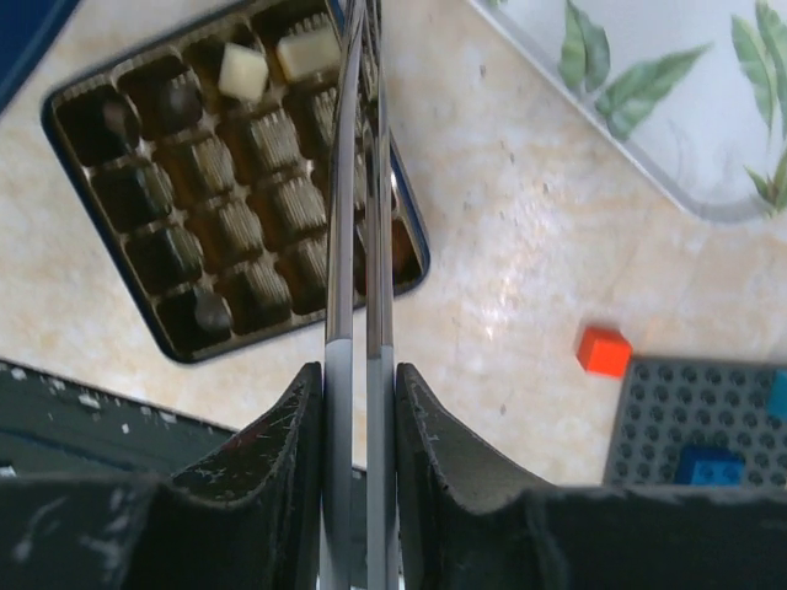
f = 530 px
(1) Should someone who says the grey baseplate appears left of the gripper in the wrist camera view be corrected?
Solution: yes
(2) Should a hand pushing the grey baseplate toward the gripper rest on its right side, camera's view?
Solution: yes
